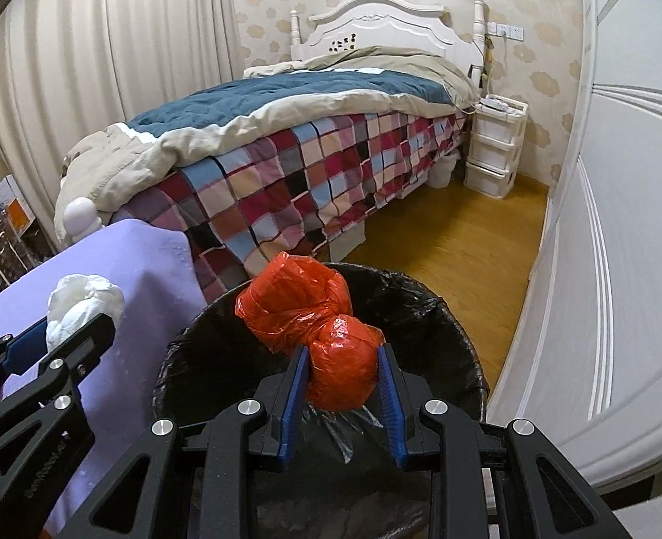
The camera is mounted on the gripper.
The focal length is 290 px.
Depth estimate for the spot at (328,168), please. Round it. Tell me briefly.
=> Roughly 72 cm.
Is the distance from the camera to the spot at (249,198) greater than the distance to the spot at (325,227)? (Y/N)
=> N
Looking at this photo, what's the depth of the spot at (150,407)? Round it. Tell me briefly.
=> 19 cm.
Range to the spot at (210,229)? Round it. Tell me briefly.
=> Roughly 52 cm.
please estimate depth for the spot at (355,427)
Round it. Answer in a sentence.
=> Its depth is about 26 cm.
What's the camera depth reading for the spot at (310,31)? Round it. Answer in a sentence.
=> The camera is 182 cm from the spot at (310,31).
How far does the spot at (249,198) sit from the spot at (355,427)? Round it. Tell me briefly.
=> Around 47 cm.
